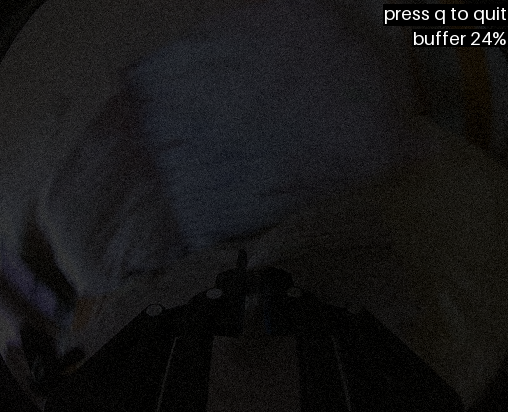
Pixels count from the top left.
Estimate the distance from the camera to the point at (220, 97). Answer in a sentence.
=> It's 0.242 meters away.
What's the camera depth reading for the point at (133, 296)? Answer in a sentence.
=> It's roughly 0.318 meters from the lens.
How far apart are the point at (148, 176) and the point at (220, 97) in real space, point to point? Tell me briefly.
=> Close to 0.189 meters.
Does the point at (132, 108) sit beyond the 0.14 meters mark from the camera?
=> yes
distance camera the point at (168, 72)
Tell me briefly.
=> Roughly 0.261 meters.
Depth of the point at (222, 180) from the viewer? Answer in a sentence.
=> It's roughly 0.269 meters from the lens.
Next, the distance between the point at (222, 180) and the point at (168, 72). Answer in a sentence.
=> They're about 0.226 meters apart.
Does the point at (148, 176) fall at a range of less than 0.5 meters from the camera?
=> yes
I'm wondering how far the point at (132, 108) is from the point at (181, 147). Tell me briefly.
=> Around 0.148 meters.
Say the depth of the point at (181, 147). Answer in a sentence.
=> Its depth is about 0.282 meters.
